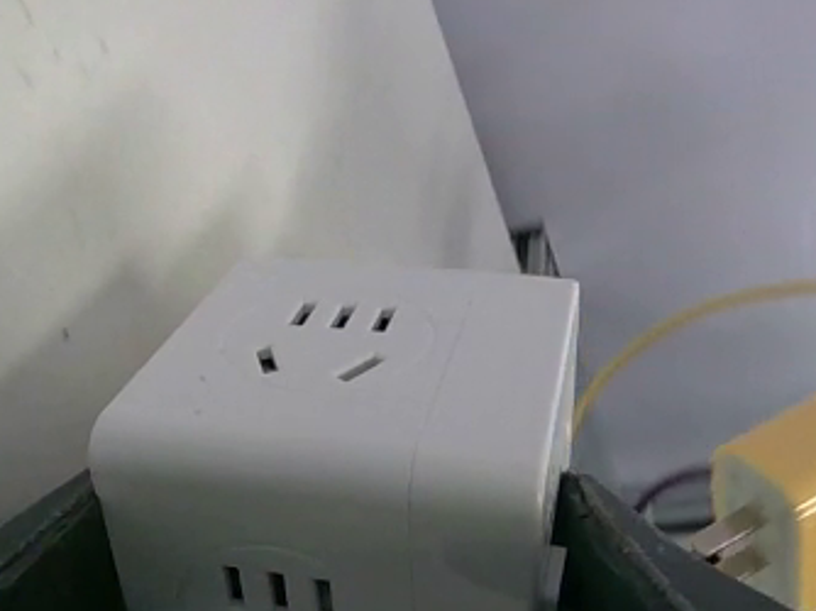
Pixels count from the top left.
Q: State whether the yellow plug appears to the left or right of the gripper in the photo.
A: right
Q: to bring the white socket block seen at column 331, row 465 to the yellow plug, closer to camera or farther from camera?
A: farther
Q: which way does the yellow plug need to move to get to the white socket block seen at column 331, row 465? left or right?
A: left
